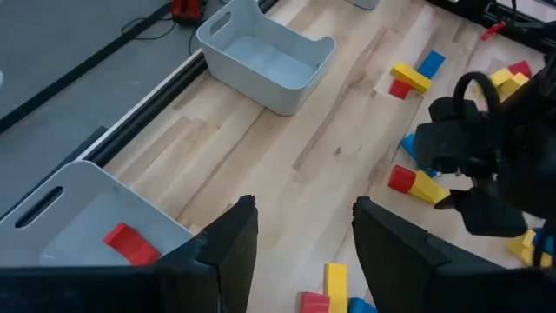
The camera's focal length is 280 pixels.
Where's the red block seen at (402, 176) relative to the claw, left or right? From the hand's current position, the red block seen at (402, 176) is to the right.
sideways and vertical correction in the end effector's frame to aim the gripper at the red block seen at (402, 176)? To center the red block seen at (402, 176) on the tool axis, the gripper moves 17.3 cm right and 11.4 cm down.
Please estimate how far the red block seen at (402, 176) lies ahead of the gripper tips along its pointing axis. In the pointing direction, the distance still to close between the jaws and the red block seen at (402, 176) is 29.3 cm.
